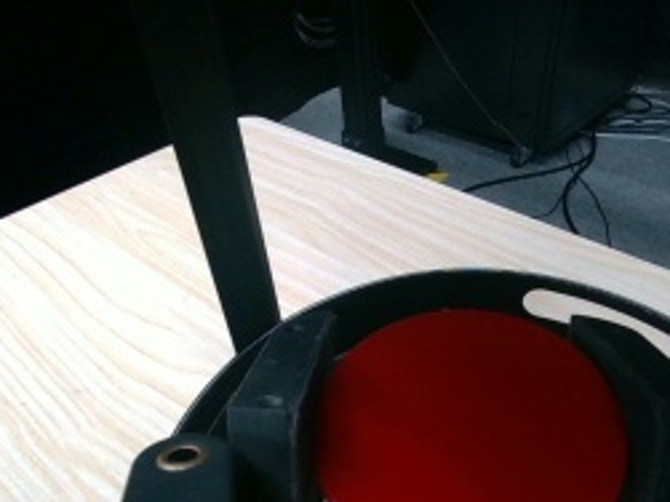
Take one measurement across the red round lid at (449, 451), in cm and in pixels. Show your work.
True size: about 4.1 cm
Endpoints: (318, 451), (625, 451)
Size in pixels = 625 - 318 = 307 px
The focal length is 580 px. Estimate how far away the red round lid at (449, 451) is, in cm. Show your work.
Distance = focal length * true size / size in pixels = 580 * 4.1 / 307 = 7.7 cm
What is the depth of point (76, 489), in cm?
25.9
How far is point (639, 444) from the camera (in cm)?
7.7
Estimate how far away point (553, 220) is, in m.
1.53
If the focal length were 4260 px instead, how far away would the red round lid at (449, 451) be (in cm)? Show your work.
Distance = focal length * true size / size in pixels = 4260 * 4.1 / 307 = 56.9 cm
